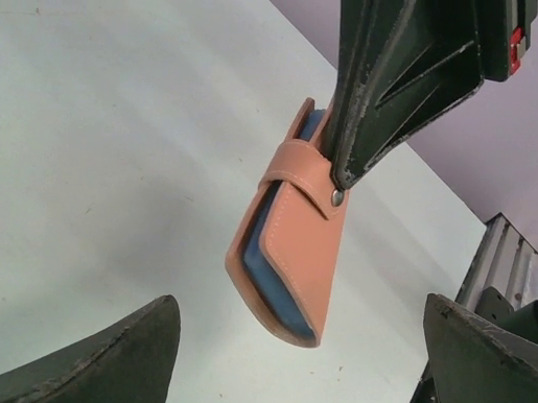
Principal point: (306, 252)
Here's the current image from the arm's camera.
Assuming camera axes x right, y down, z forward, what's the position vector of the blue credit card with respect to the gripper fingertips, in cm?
(-0.9, -0.5, 2.9)

